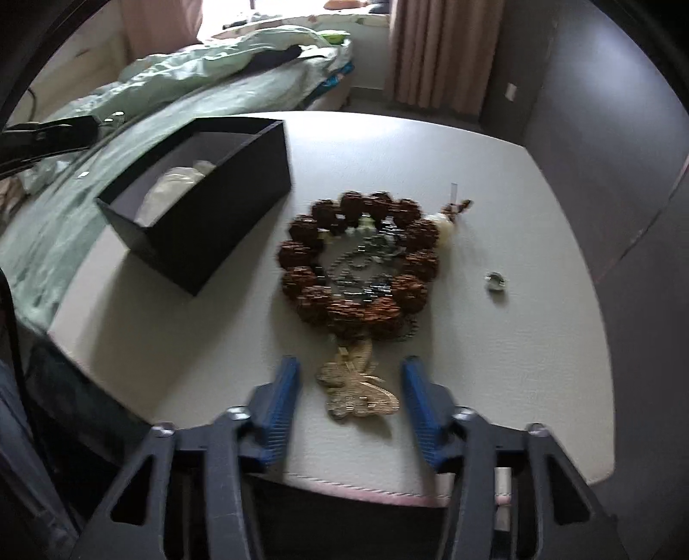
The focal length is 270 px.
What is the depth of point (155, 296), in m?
0.140
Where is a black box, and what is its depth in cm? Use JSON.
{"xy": [192, 238], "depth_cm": 12.3}
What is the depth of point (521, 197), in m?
0.190
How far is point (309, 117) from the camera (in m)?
0.266
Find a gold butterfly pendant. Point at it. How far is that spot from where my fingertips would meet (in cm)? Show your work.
Where the fingertips would meet: at (350, 370), depth ≈ 12.9 cm
Gold butterfly pendant: at (348, 378), depth ≈ 11.3 cm
Ahead = object depth − fingertip depth = 11.3 − 12.9 = -1.6 cm
Right of the fingertips ≈ -0.1 cm
Down from the fingertips ≈ -0.1 cm
Total distance = √(ahead² + right² + down²) = √((-1.6)² + (-0.1)² + (-0.1)²) = 1.6 cm
